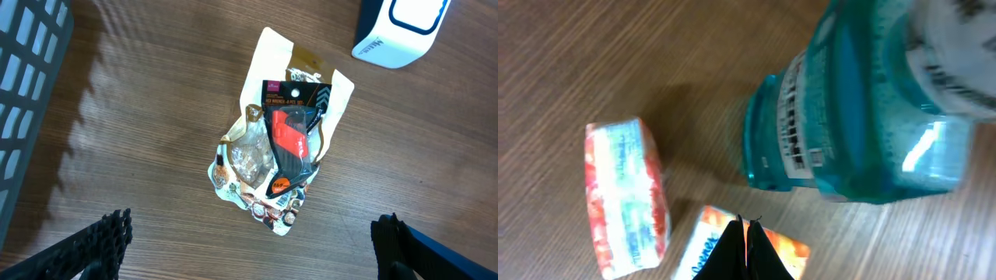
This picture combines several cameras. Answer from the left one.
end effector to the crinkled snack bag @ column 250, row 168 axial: 17.5 centimetres.
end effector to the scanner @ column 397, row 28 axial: 26.7 centimetres.
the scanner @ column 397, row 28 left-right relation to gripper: Right.
